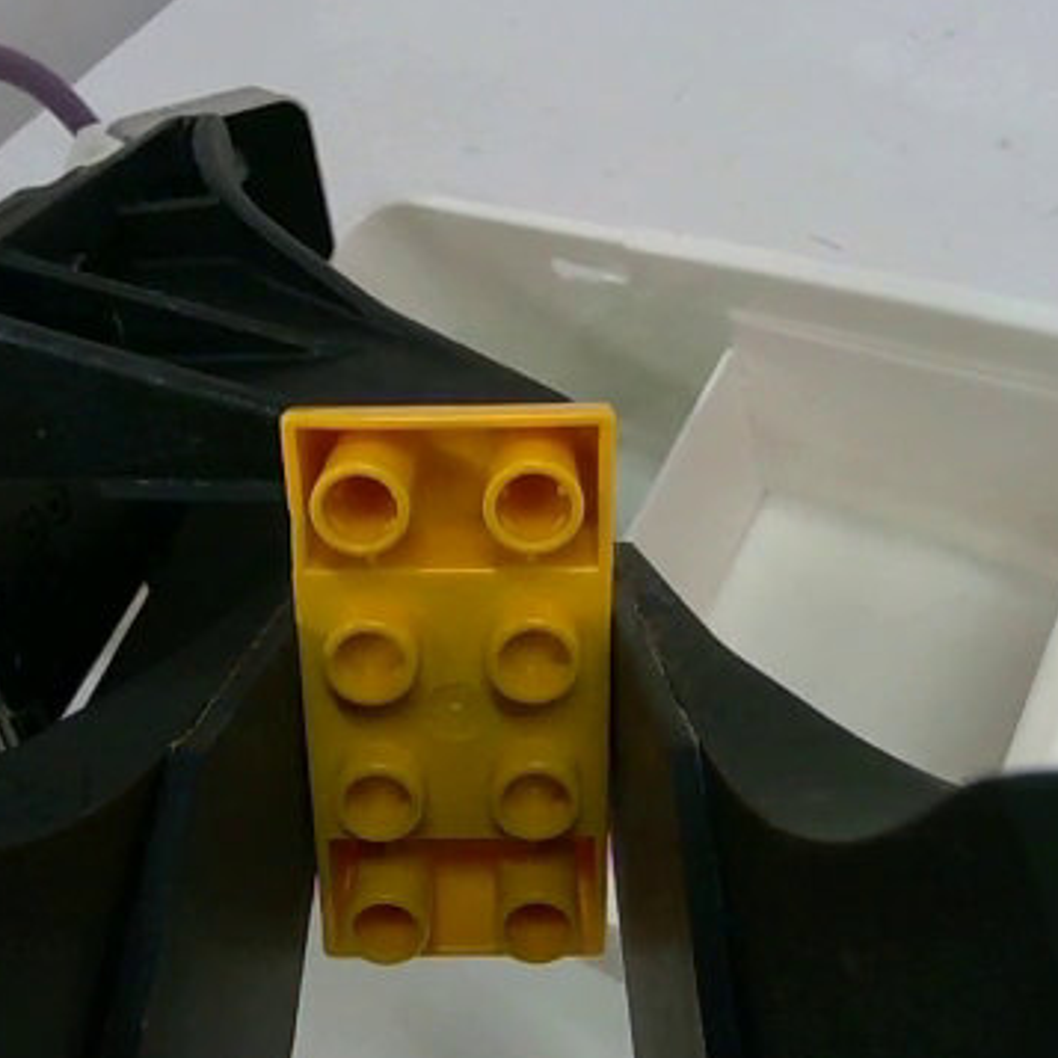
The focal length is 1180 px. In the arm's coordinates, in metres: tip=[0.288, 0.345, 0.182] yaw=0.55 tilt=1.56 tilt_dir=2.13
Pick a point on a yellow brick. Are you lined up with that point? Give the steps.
Yellow brick: at (454, 526)
Going straight down, the gripper lands at: (709, 927)
Gap right in the image ≈ 0.010 m (measured in the arm's xy plane; from this camera angle, the point appears left of the landing spot)
Gap up in the image ≈ -0.013 m (measured in the arm's xy plane; from this camera angle, the point appears above the landing spot)
Image right, in the arm's axes = (cos(yaw), sin(yaw)) = (cos(0.55), sin(0.55)) = (0.853, 0.523)
Image up, in the arm's axes = (-sin(yaw), cos(yaw)) = (-0.523, 0.853)
Move = gap right × image right + gap up × image up = 0.010 × (0.853, 0.523) + (-0.013) × (-0.523, 0.853) = (0.015, -0.006) m
New position = tip + move = (0.288, 0.345) + (0.015, -0.006) = (0.303, 0.339) m
Length of the move = √(0.015² + (-0.006)²) = 0.016 m
Lined up (within 0.02 m)? 0.016 < 0.02, so yes
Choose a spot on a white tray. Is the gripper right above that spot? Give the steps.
White tray: at (1020, 534)
Going straight down, the gripper lands at: (709, 927)
Gap right in the image ≈ 0.087 m
Gap up in the image ≈ 0.075 m
Image right, in the arm's axes = (cos(yaw), sin(yaw)) = (cos(0.55), sin(0.55)) = (0.853, 0.523)
Image up, in the arm's axes = (-sin(yaw), cos(yaw)) = (-0.523, 0.853)
Move = gap right × image right + gap up × image up = 0.087 × (0.853, 0.523) + 0.075 × (-0.523, 0.853) = (0.035, 0.109) m
New position = tip + move = (0.288, 0.345) + (0.035, 0.109) = (0.323, 0.454) m
Length of the move = √(0.035² + 0.109²) = 0.114 m
Lined up (within 0.02 m)? 0.114 ≥ 0.02, so no
